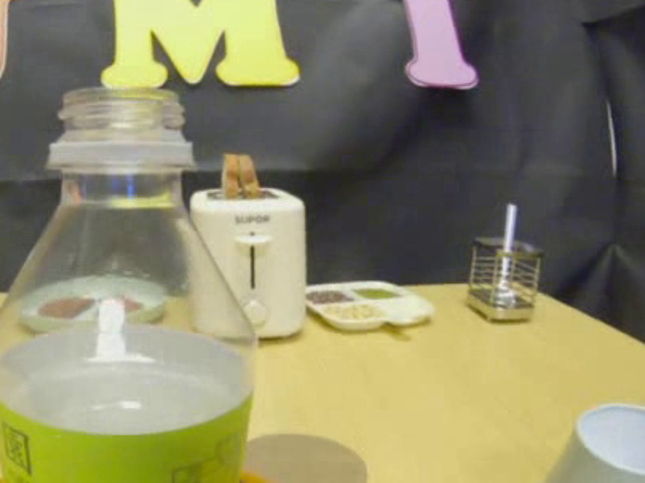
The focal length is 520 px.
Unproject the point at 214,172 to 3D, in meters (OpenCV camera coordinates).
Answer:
(-0.171, -0.129, 0.821)

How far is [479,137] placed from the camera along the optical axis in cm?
96.9

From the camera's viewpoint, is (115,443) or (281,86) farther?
(281,86)

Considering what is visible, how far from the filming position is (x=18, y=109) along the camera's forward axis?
705mm

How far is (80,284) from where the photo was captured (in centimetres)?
9.3

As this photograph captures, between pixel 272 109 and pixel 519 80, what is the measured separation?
561mm

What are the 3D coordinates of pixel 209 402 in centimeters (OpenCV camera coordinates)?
(-2.1, 3.7, 9.6)

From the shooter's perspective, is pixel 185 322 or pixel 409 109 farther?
pixel 409 109

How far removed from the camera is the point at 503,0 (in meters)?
0.96

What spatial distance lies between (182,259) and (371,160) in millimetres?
823

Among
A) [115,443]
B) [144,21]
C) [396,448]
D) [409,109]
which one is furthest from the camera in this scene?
[409,109]

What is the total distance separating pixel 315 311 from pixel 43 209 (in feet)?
1.55

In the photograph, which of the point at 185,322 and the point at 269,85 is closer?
the point at 185,322

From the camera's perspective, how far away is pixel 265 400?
402 mm

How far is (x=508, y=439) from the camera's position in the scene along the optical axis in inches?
13.60

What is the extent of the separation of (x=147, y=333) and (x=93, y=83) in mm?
794

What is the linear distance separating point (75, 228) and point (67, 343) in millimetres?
28

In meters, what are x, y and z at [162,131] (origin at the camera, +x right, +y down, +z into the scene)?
(-0.033, -0.028, 0.105)

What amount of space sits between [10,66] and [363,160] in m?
0.63

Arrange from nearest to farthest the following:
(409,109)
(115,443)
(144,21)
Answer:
(115,443) → (144,21) → (409,109)

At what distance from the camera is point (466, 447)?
0.34 metres

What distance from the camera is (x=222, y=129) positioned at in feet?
2.69

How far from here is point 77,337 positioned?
89 millimetres
